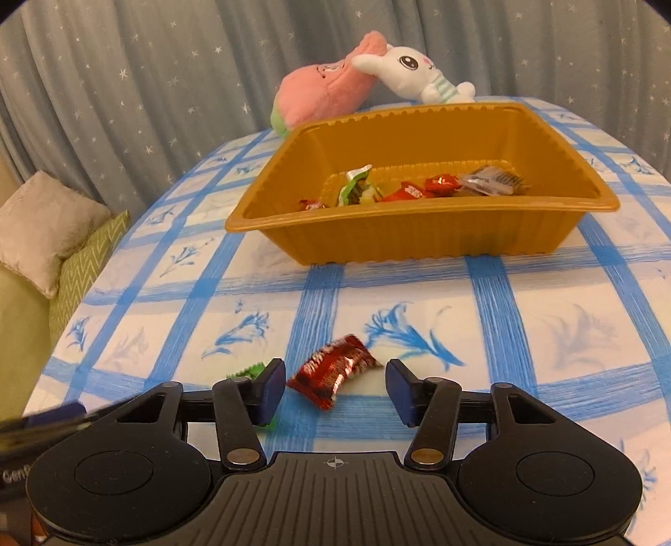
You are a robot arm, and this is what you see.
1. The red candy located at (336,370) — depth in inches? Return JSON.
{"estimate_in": 6.3}
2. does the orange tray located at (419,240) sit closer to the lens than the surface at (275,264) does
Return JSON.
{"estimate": true}
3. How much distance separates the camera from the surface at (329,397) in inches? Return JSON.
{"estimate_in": 6.1}
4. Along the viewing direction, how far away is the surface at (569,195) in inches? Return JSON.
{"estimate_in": 7.1}
